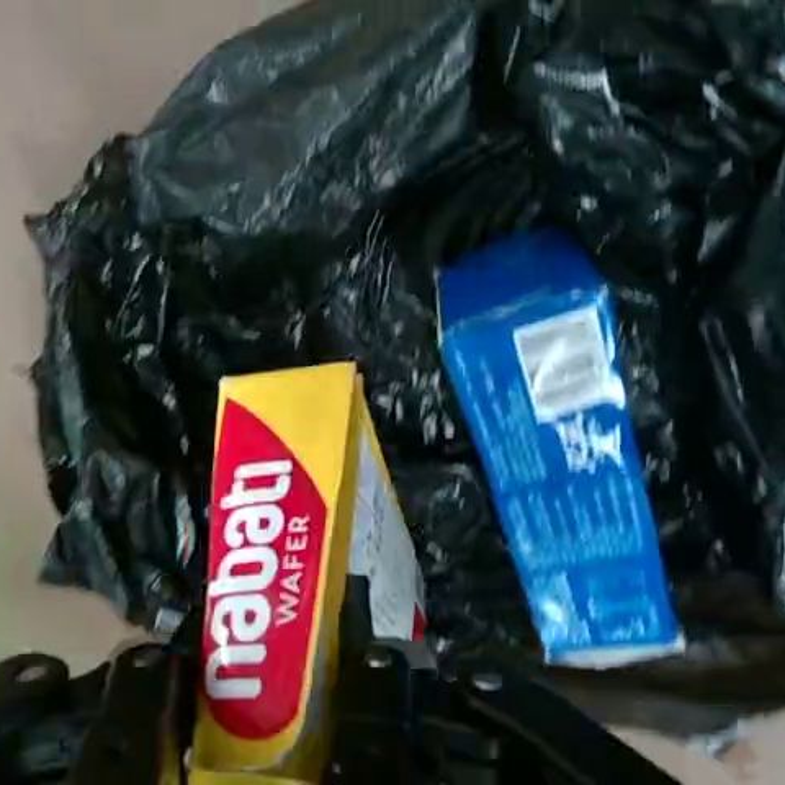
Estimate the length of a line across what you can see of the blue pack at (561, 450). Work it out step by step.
Real size ≈ 5.0 cm
Opposite edges: (484, 467), (633, 436)
Apparent size = sqrt((633 - 484)^2 + (467 - 436)^2) = 152 px
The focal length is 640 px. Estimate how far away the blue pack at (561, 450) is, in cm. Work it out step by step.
Distance = focal length * real size / apparent size = 640 * 5.0 / 152 = 21.1 cm
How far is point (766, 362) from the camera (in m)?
0.216
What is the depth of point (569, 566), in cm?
25.2
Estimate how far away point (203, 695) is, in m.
0.113
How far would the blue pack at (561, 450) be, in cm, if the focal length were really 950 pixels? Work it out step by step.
Distance = focal length * real size / apparent size = 950 * 5.0 / 152 = 31.2 cm
